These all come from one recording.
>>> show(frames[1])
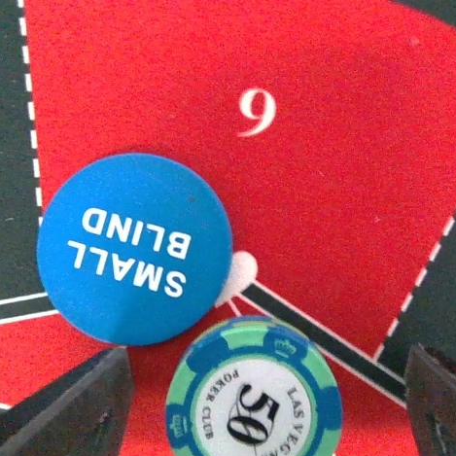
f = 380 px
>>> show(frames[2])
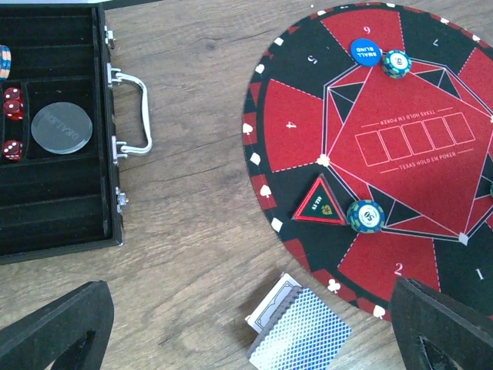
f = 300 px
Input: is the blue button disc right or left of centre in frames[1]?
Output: Left.
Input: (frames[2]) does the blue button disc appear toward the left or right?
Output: Right.
